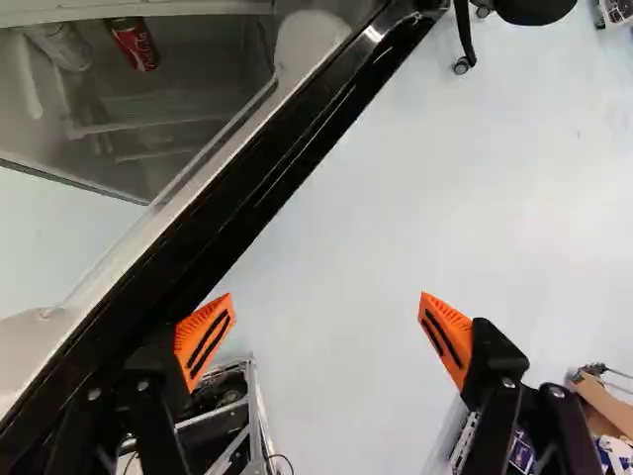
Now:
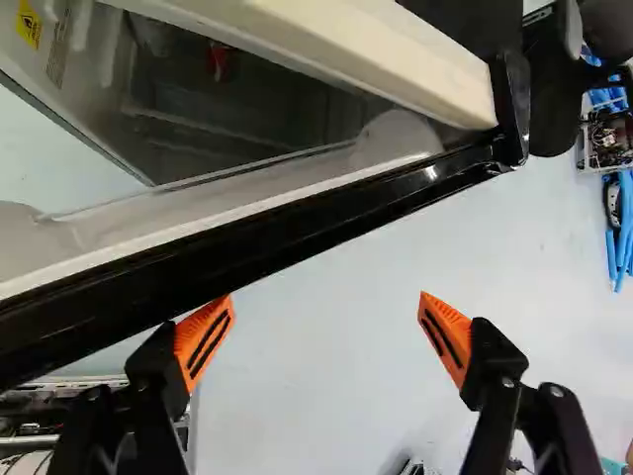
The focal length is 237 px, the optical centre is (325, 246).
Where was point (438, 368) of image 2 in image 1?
[487, 294]
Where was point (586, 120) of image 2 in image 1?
out of view
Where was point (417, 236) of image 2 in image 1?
[426, 165]
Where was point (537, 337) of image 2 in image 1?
[595, 233]
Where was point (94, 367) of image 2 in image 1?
hidden
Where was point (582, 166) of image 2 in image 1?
[602, 25]
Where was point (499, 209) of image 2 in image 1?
[516, 104]
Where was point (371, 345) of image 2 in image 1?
[408, 290]
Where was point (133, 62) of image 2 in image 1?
[62, 87]
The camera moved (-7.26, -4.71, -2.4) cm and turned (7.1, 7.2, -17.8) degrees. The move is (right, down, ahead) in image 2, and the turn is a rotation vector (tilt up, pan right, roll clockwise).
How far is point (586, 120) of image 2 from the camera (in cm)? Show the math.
Same point in image 1: out of view, so can't triangulate
Depth by eye ≈ 196.4 cm
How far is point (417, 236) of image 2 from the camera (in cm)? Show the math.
Same point in image 1: (426, 165)
Lens distortion: small
Corrected for the turn = (426, 165) rotated by (-7.1, -7.2, 17.8) degrees = (405, 227)
Disparity in x = 405 - 417 = -12 px
Pixels from centre = 405 - 325 = 80 px
Depth = (focal length · move right - pixels from centre · move ahead) / disparity = (237 · (-7.26) - 80 · (-2.4)) / (-12) = (-1720.62 - (-192)) / (-12) = -1528.62 / (-12) = 127.4 cm
